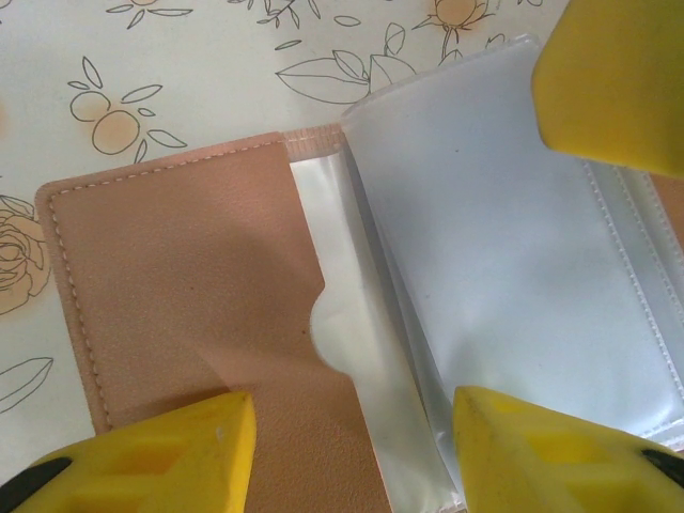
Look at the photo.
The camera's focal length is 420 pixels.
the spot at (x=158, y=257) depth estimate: 10.1 centimeters
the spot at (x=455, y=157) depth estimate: 10.1 centimeters
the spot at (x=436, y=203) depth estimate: 9.9 centimeters
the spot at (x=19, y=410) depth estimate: 9.5 centimeters
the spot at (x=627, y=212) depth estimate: 10.7 centimeters
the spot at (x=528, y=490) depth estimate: 5.6 centimeters
